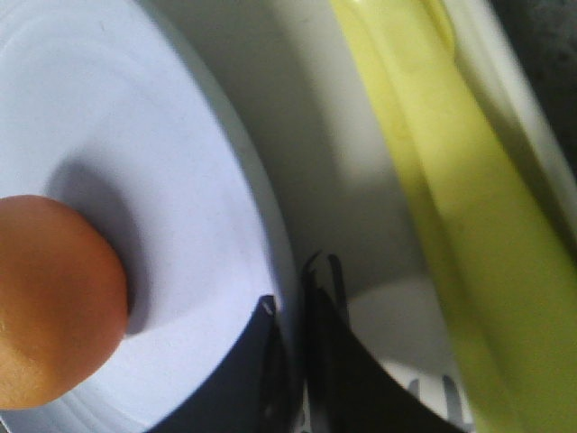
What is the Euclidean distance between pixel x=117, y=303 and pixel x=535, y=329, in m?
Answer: 0.129
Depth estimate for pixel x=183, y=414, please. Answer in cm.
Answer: 6.5
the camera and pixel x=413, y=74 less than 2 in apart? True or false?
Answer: False
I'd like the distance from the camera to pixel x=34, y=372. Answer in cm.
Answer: 13.4
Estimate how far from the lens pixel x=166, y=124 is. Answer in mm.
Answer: 134
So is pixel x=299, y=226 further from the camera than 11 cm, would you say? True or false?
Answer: True
